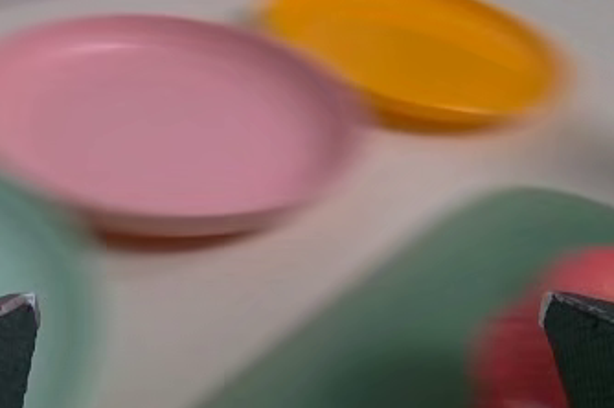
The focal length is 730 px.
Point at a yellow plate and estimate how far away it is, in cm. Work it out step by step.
Location: (484, 50)
Edge pixels: (268, 3), (547, 96)
Span in the image = √((547 - 268)² + (96 - 3)²) = 294 px
Physical span ≈ 18.5 cm
Distance = focal length × physical span / span in the image = 730 × 18.5 / 294 = 45.9 cm
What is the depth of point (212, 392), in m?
0.24
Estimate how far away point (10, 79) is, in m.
0.35
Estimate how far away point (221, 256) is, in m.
0.29
